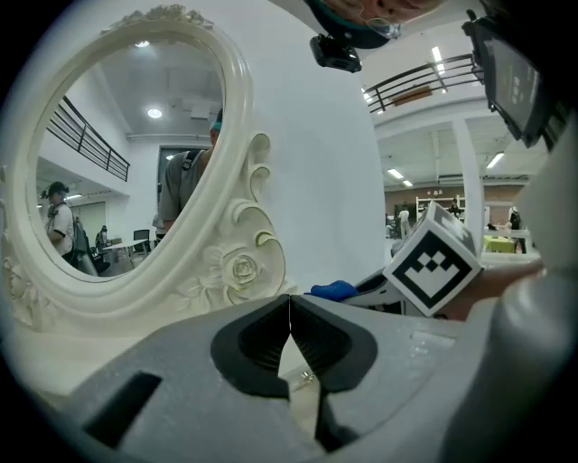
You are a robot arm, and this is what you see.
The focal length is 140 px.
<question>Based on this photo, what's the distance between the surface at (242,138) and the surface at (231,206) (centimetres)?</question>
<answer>10.9 centimetres</answer>
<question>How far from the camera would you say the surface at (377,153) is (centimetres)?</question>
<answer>59.6 centimetres</answer>
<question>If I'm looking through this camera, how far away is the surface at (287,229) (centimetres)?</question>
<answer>24.8 centimetres</answer>
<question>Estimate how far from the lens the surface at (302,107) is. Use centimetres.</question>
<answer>26.5 centimetres</answer>
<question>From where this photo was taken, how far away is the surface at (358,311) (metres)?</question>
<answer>0.072 metres</answer>
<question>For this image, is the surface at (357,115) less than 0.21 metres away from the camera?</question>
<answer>no</answer>
